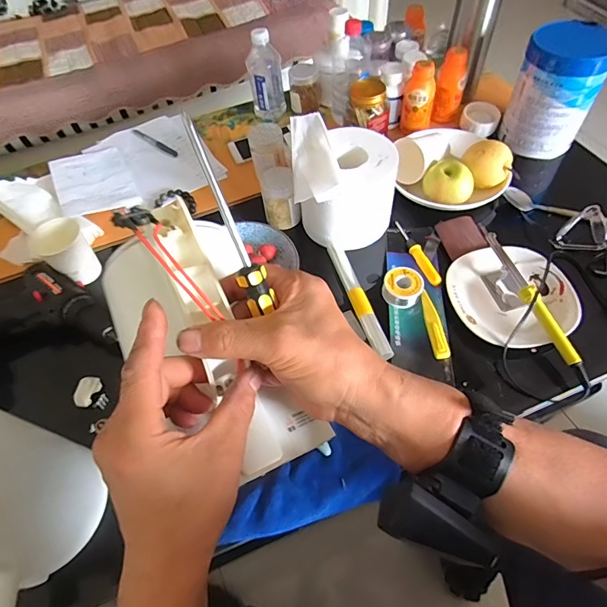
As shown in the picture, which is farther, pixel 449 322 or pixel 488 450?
pixel 449 322

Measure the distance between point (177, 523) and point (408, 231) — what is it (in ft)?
1.758

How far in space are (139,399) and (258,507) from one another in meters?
0.280

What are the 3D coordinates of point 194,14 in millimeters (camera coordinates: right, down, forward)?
(-328, -872, 1240)

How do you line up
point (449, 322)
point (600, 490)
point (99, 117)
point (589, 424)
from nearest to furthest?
1. point (600, 490)
2. point (449, 322)
3. point (589, 424)
4. point (99, 117)

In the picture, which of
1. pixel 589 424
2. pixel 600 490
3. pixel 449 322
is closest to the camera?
pixel 600 490

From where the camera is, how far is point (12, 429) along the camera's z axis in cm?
37.3

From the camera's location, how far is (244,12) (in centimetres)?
121.9

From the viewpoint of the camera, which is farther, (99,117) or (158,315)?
(99,117)

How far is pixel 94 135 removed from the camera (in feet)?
4.029

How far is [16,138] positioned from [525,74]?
1.261 meters

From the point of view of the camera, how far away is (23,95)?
1098mm

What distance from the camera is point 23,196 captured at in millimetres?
697

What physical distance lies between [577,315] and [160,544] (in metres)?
0.540

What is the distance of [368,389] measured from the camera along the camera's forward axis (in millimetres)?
252

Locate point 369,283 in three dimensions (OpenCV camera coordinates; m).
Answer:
(0.097, -0.029, 0.603)

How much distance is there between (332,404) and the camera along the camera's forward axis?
0.259 metres

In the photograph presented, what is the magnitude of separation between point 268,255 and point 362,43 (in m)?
0.474

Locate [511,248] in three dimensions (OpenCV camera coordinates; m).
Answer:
(0.303, -0.080, 0.600)

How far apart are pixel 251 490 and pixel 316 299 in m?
0.285

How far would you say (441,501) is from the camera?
255 mm

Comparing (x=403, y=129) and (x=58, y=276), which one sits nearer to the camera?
(x=58, y=276)

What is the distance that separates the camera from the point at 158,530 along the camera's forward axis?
22.0 cm
